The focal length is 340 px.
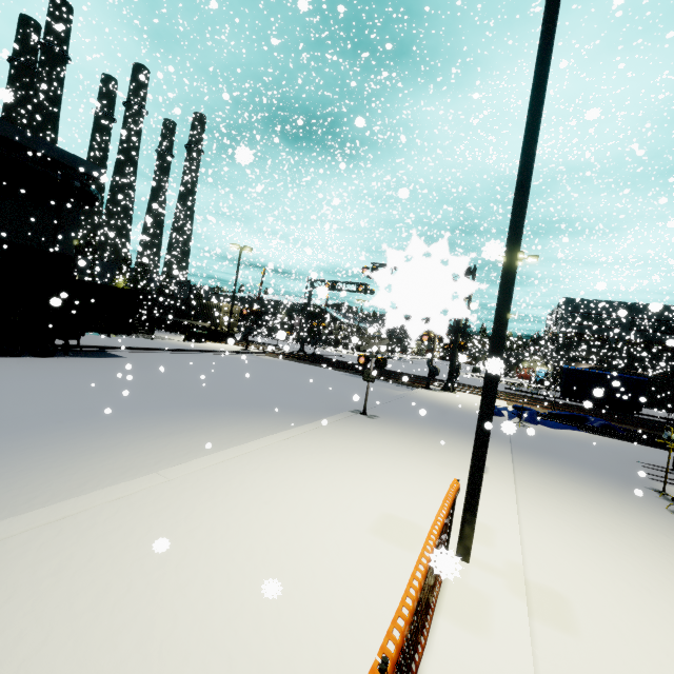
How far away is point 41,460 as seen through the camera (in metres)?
5.80

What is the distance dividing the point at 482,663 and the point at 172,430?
24.8ft

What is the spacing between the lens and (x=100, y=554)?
3537 millimetres

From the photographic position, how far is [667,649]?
3.69 m

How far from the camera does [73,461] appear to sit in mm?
5953

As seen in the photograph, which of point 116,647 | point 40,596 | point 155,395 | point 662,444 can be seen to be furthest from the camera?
point 662,444

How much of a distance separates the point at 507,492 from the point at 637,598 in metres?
2.60

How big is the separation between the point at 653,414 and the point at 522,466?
3366 centimetres

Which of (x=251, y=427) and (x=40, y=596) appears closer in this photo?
(x=40, y=596)

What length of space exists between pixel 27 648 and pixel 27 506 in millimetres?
2759

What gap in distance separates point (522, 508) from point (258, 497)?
5.25 m

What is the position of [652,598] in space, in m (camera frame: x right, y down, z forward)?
(4.24, 3.52, 4.53)

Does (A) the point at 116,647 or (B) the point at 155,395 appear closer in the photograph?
(A) the point at 116,647

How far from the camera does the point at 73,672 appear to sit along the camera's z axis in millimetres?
2398

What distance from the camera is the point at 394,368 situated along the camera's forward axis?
4238 cm

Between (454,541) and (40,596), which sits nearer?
(40,596)

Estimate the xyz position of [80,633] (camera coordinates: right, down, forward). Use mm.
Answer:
(-2039, 2357, 2680)

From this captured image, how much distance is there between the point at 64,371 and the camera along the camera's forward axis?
12.6m

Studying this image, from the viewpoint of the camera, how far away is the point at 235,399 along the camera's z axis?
12469mm

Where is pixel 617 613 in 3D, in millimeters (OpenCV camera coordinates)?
(3439, 3387, 4129)

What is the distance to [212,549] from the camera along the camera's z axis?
12.8 ft

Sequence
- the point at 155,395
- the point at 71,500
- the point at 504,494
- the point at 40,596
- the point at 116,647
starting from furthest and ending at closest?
1. the point at 155,395
2. the point at 504,494
3. the point at 71,500
4. the point at 40,596
5. the point at 116,647

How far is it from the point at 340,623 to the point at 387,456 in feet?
16.5
